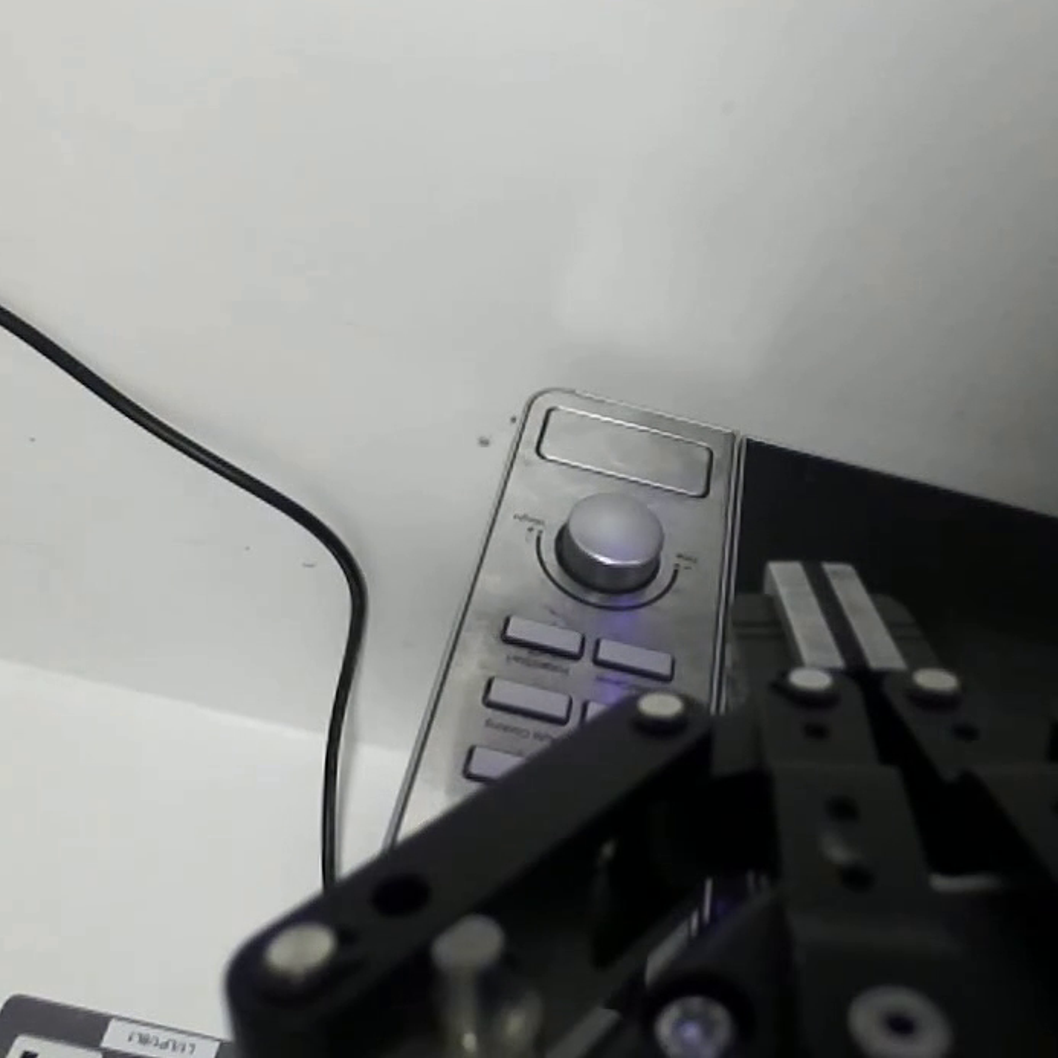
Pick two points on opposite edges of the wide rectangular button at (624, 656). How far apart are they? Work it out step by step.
Physical span: about 2.3 cm
Edge pixels: (596, 650), (673, 669)
Apparent span = sqrt((673 - 596)^2 + (669 - 650)^2) = 79 px
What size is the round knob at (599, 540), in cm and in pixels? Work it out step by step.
Physical span: about 3.1 cm
Edge pixels: (559, 534), (660, 550)
Apparent span = sqrt((660 - 559)^2 + (550 - 534)^2) = 102 px
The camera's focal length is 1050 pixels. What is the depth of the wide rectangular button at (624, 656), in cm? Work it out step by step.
Distance from the camera = focal length * physical span / apparent span = 1050 * 2.3 / 79 = 30.6 cm
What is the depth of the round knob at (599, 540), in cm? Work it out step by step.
Distance from the camera = focal length * physical span / apparent span = 1050 * 3.1 / 102 = 31.9 cm
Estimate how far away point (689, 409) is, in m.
0.392
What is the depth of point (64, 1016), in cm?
48.5
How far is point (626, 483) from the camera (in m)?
0.348
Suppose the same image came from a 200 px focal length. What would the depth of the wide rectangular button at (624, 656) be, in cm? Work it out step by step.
Distance from the camera = focal length * physical span / apparent span = 200 * 2.3 / 79 = 5.8 cm
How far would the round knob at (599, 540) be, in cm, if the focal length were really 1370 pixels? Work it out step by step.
Distance from the camera = focal length * physical span / apparent span = 1370 * 3.1 / 102 = 41.6 cm
